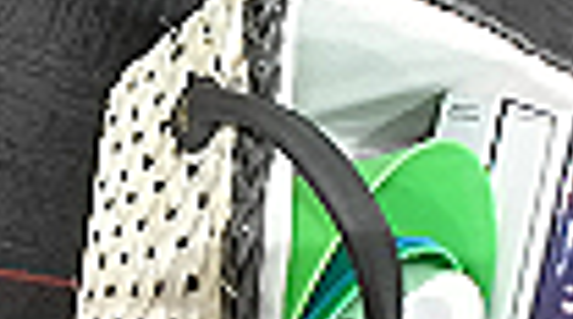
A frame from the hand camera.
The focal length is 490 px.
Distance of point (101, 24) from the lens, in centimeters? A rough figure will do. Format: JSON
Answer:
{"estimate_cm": 45}
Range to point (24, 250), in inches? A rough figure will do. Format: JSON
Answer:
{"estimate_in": 16}
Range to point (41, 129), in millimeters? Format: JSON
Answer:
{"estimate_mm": 421}
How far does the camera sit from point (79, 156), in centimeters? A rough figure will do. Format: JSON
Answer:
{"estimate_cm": 44}
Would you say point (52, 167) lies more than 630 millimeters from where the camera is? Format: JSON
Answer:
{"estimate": false}
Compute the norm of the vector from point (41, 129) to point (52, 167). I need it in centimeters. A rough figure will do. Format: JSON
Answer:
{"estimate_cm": 3}
